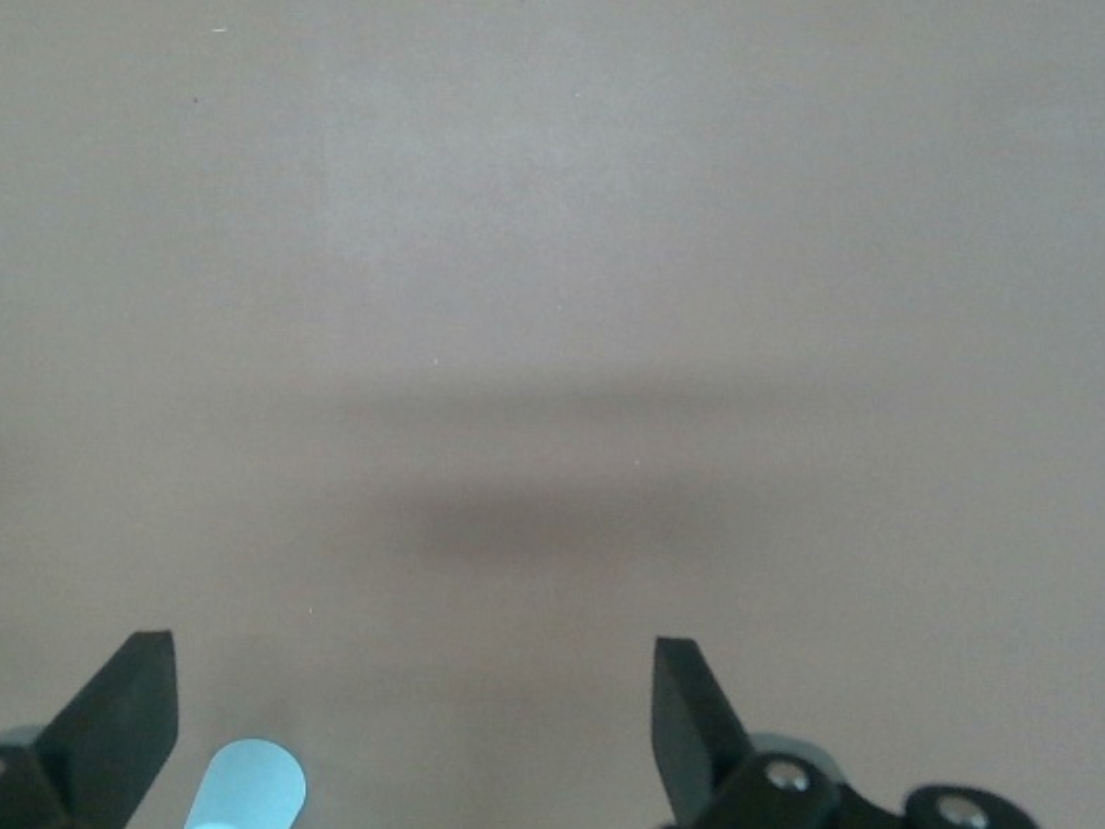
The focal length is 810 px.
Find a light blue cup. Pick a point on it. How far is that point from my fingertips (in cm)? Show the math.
Where the fingertips would meet: pixel (422, 654), depth ≈ 16.4 cm
Light blue cup: pixel (250, 796), depth ≈ 54.7 cm
Forward = object depth - fingertip depth = 54.7 - 16.4 = 38.3 cm
Right of the fingertips ≈ -14.3 cm
Down from the fingertips ≈ 23.8 cm
Straight-line distance = √(forward² + right² + down²) = √(38.3² + (-14.3)² + 23.8²) = 47.3 cm
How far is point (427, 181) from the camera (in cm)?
54.0
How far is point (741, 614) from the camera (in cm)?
57.2
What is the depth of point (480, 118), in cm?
53.3
